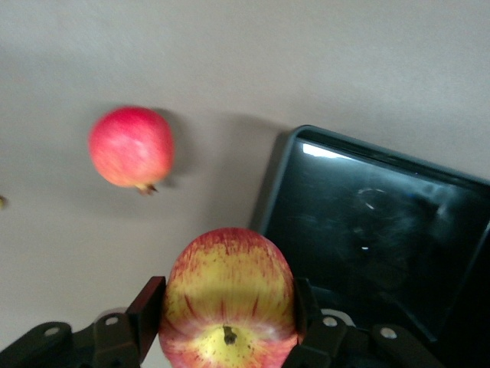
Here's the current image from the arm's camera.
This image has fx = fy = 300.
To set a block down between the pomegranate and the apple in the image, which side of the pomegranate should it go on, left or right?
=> right
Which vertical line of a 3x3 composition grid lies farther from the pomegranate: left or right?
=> right
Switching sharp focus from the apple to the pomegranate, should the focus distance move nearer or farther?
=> farther
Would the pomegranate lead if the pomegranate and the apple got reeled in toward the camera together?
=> no
